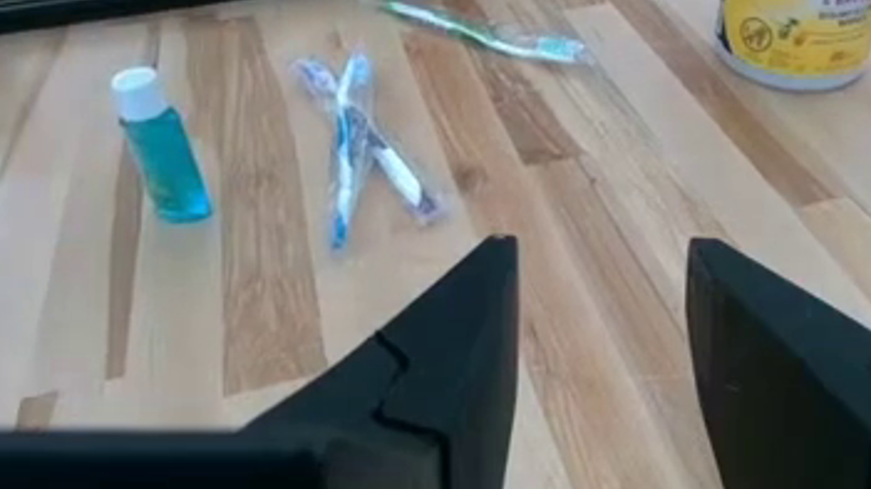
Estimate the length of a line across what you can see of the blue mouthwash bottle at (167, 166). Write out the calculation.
True span: about 9.1 cm
Edges: (132, 69), (188, 221)
Apparent span = sqrt((188 - 132)^2 + (221 - 69)^2) = 162 px
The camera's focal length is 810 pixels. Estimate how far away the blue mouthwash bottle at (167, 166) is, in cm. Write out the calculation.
Depth = focal length * true span / apparent span = 810 * 9.1 / 162 = 45.5 cm
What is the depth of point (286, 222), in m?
0.45
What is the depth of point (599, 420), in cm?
34.7
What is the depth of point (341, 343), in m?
0.38
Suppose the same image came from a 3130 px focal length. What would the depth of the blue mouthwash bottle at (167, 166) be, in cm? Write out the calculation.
Depth = focal length * true span / apparent span = 3130 * 9.1 / 162 = 175.8 cm
